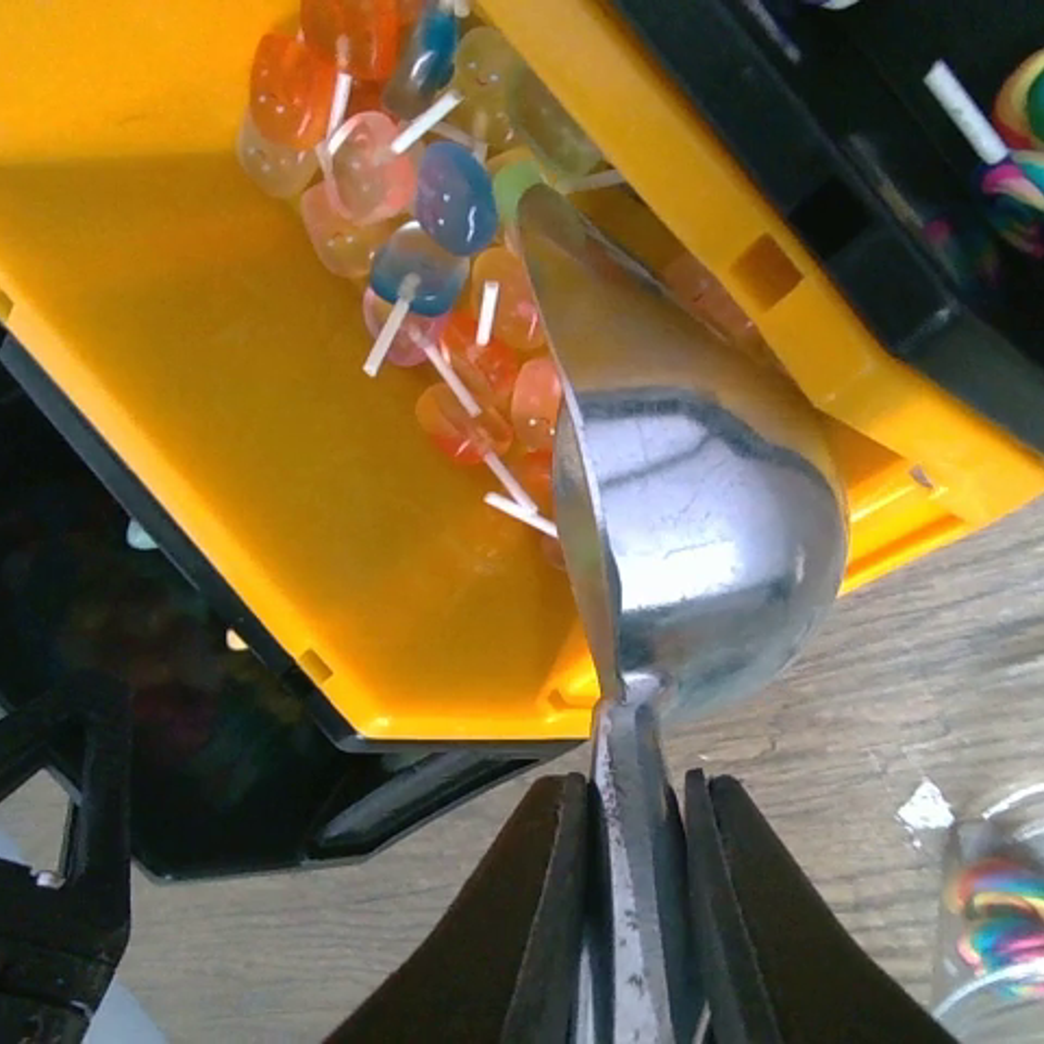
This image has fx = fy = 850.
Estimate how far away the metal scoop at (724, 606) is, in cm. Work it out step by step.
Actual size ≈ 3.2 cm
Endpoints: (582, 616), (831, 599)
Apparent size = √((831 - 582)² + (616 - 599)²) = 250 px
Depth = focal length · actual size / apparent size = 850 · 3.2 / 250 = 10.9 cm
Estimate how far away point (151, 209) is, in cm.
17.4
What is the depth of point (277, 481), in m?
0.166
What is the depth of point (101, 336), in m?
0.156
